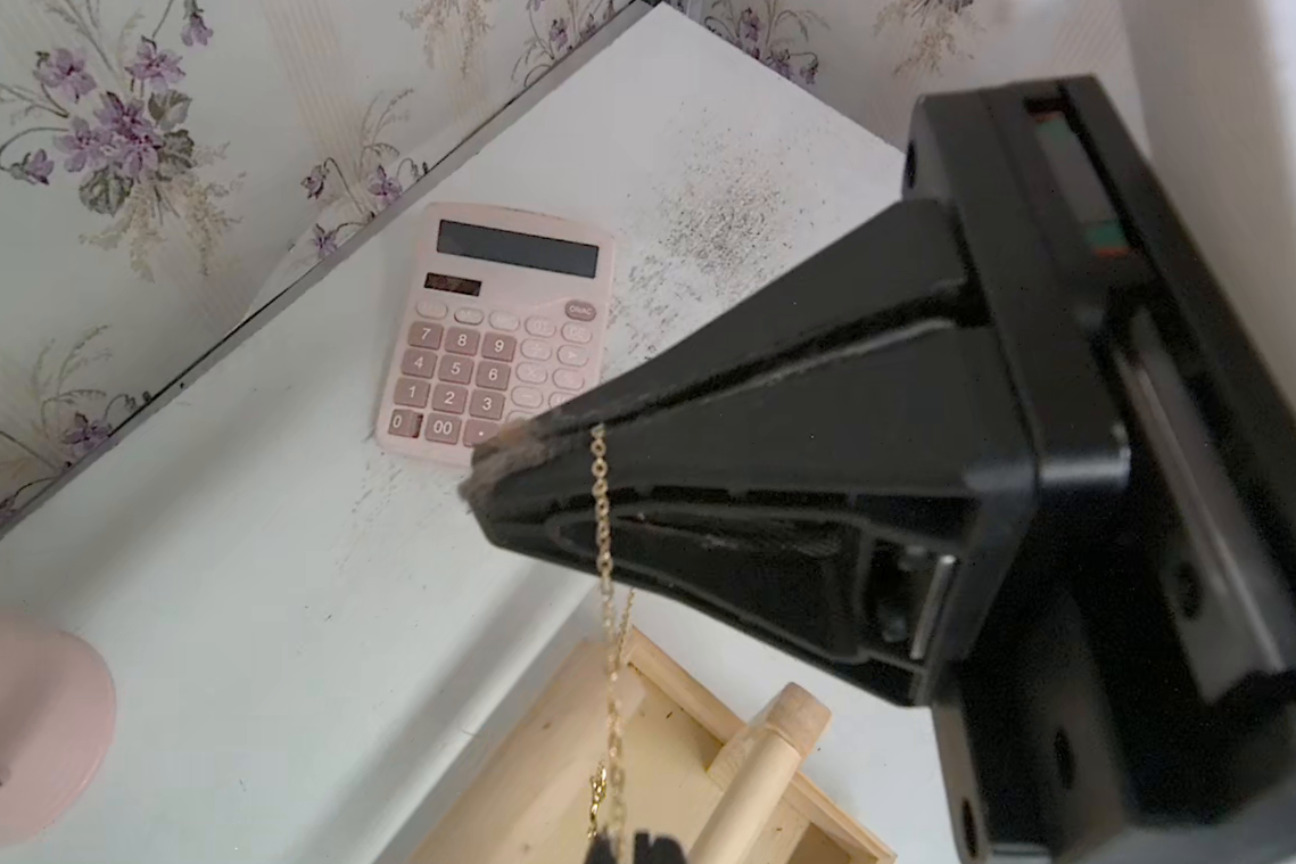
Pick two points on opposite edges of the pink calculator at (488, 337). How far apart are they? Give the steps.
Actual span: about 11.8 cm
Edges: (403, 320), (601, 360)
Span in pixels = sqrt((601 - 403)^2 + (360 - 320)^2) = 202 px
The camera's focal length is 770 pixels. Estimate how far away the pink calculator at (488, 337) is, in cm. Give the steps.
Distance = focal length * actual span / span in pixels = 770 * 11.8 / 202 = 45.0 cm
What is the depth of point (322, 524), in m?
0.414
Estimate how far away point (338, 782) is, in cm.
36.2
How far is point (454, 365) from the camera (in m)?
0.439
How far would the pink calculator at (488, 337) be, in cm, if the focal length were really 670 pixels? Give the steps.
Distance = focal length * actual span / span in pixels = 670 * 11.8 / 202 = 39.1 cm
